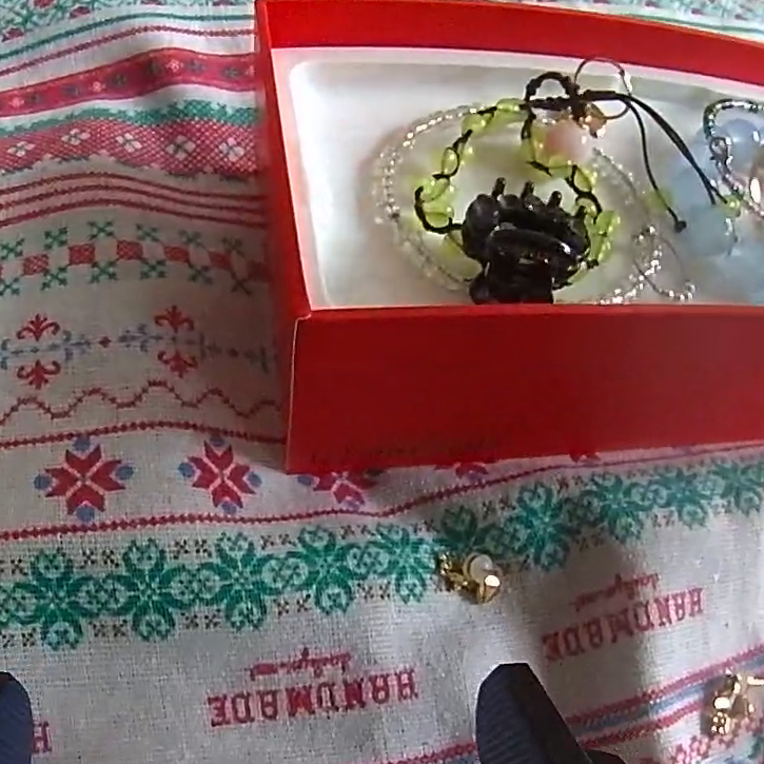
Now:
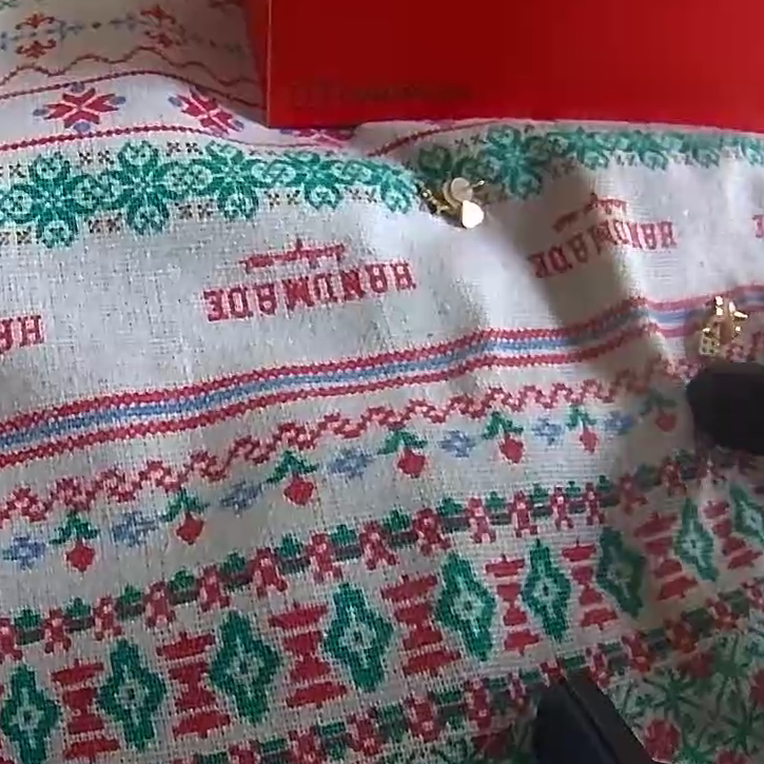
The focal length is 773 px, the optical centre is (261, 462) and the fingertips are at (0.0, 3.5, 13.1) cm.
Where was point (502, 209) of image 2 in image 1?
[522, 580]
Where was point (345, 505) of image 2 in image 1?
out of view
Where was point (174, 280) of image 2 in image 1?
[178, 686]
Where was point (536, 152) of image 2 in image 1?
[567, 517]
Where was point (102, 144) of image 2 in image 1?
[107, 542]
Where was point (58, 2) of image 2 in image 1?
[64, 296]
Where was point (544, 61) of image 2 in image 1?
[585, 408]
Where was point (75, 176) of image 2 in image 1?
[79, 577]
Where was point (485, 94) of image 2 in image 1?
[520, 438]
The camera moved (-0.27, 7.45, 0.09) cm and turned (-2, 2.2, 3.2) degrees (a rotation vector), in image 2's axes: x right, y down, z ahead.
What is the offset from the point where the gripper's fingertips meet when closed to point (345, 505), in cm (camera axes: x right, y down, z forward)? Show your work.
Match in image 1: out of view, so can't triangulate
Depth by eye ≈ 12.8 cm
Right of the camera = (x - centre x) * depth / focal length = (345 - 261) * 12.8 / 773 = 1.4 cm
Down from the camera = (y - centre y) * depth / focal length = (505 - 462) * 12.8 / 773 = 0.7 cm
From the fingertips = (right, down, depth) - fingertips = (1.4, 0.7, 12.8) - (0.0, 3.5, 13.1) = (1.4, -2.8, -0.3) cm
Would the fingertips close on that exact spot? no
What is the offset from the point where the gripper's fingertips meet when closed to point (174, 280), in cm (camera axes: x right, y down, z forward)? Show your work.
Match in image 1: (178, 686)
Lens distortion: small
Corrected for the turn = (178, 686) rotated by (2, -2.2, -3.2) degrees = (161, 663)
Parallax in y = 663 - 280 = 383 px
Pixels from centre = 663 - 462 = 201 px
Depth = (focal length * move down - pixels from centre * move ahead) / parallax = (773 * 7.45 - 201 * 0.09) / 383 = (5758.85 - 18.09) / 383 = 5740.76 / 383 = 15.0 cm
Right of the camera = (x - centre x) * depth / focal length = (174 - 261) * 15.0 / 773 = -1.7 cm
Down from the camera = (y - centre y) * depth / focal length = (280 - 462) * 15.0 / 773 = -3.5 cm
From the fingertips = (right, down, depth) - fingertips = (-1.7, -3.5, 15.0) - (0.0, 3.5, 13.1) = (-1.7, -7.0, 1.9) cm
Would the fingertips close on that exact spot? no
